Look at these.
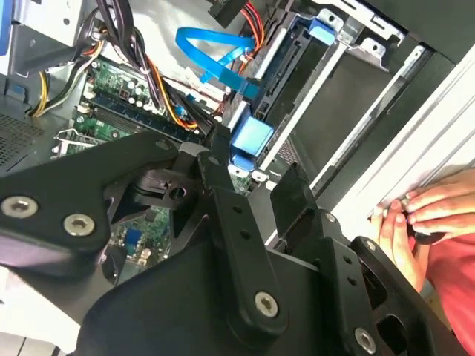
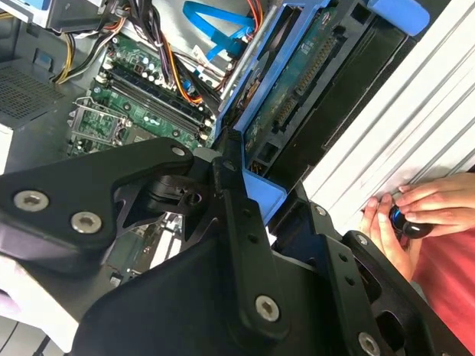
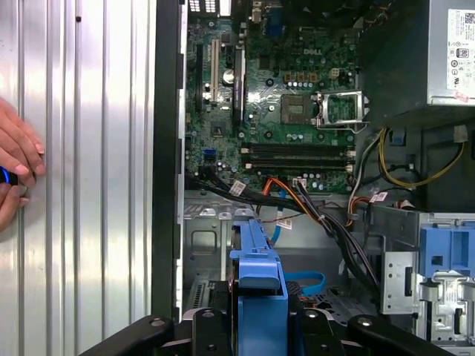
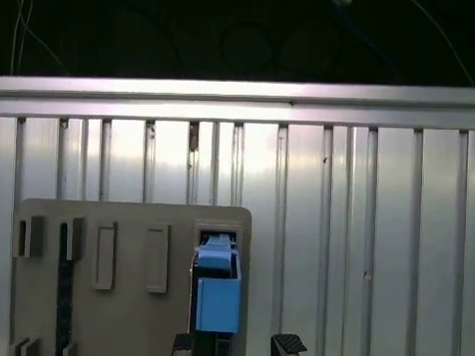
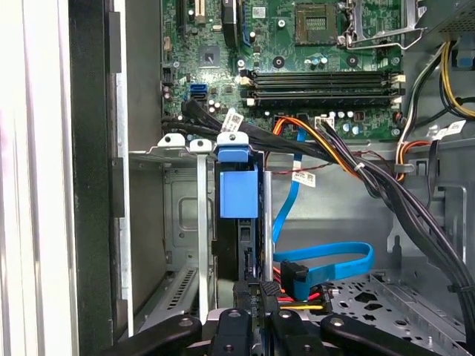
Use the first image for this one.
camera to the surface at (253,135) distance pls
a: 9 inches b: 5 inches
a

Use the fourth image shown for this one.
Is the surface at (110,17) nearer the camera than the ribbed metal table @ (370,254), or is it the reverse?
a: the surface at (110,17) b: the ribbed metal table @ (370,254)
b

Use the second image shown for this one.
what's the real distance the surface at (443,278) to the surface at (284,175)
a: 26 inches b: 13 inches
a

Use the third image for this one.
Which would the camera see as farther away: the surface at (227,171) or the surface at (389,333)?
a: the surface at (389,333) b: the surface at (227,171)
b

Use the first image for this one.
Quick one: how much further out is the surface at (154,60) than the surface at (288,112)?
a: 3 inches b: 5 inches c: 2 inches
b

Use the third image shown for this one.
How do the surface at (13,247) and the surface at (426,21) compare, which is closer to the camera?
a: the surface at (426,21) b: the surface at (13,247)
a

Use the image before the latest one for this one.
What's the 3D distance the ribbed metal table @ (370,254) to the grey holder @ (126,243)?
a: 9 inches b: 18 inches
a

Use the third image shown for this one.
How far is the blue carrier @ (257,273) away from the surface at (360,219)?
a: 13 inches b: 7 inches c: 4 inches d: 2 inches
a

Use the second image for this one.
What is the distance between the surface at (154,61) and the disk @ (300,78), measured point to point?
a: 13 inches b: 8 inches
a

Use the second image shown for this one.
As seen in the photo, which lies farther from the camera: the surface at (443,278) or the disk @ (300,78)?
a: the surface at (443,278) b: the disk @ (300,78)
a

